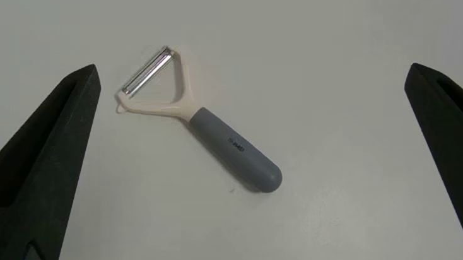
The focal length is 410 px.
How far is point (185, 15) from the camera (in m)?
0.36
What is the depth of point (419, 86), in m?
0.11
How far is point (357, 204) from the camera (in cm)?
32.9
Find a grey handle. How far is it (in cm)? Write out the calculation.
Position in the image: (236, 152)
Endpoints: (192, 116), (277, 188)
Apparent size = √((277 - 192)² + (188 - 116)²) = 111 px
Physical size ≈ 8.5 cm
Distance from the camera = focal length · physical size / apparent size = 410 · 8.5 / 111 = 31.4 cm
